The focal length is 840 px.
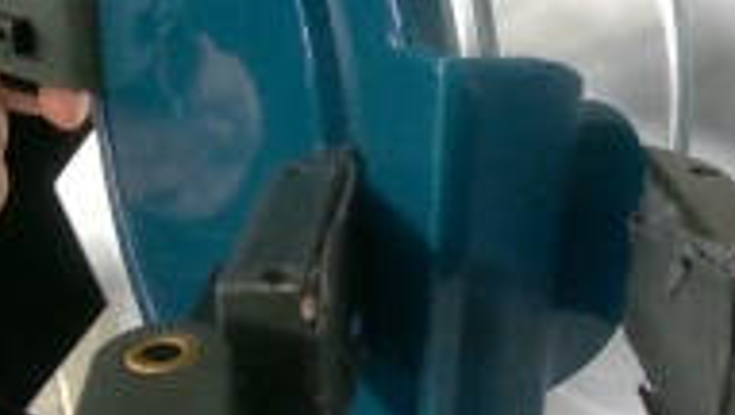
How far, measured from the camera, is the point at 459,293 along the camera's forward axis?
8.7 cm

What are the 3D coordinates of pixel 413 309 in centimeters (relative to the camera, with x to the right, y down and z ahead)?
(0.5, 1.1, 8.9)

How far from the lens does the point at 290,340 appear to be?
0.225 feet

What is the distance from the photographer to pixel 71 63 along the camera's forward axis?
199 mm

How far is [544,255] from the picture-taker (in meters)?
0.090

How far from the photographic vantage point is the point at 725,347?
73 millimetres

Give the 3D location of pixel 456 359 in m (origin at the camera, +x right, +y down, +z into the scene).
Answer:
(0.010, 0.016, 0.089)

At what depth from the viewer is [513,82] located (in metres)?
0.082

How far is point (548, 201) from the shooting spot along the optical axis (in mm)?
88

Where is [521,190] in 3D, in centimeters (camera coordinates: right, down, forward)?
(1.6, -0.2, 8.6)

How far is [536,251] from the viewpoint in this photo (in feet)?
0.292

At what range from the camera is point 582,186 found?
97 mm
